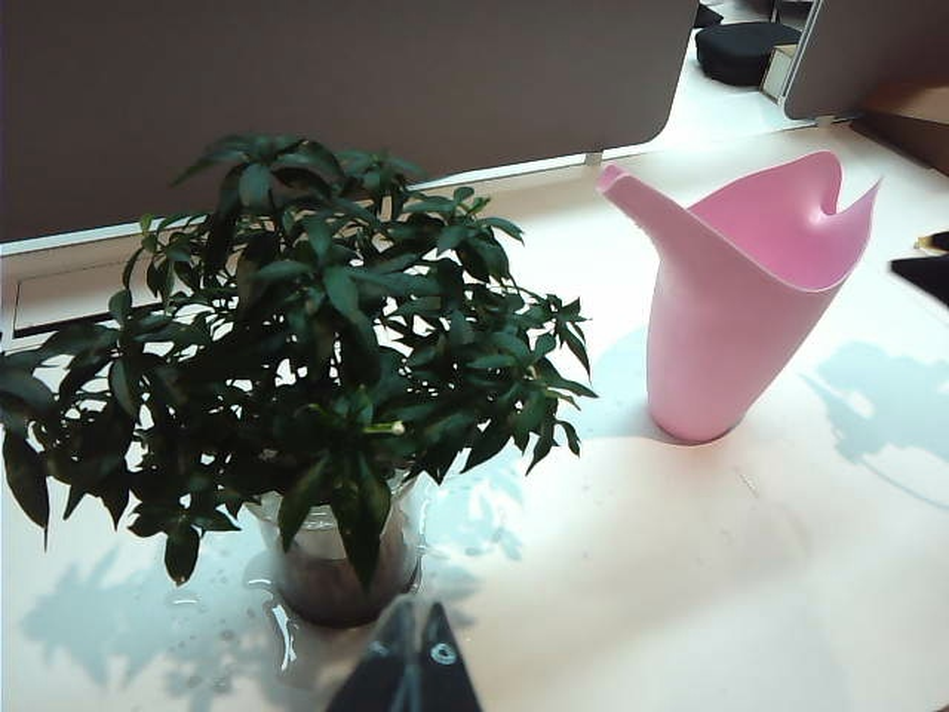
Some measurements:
claw tip to the plant distance	5.8 inches
the can depth estimate	17.4 inches
L/R of the can w.r.t. gripper	right
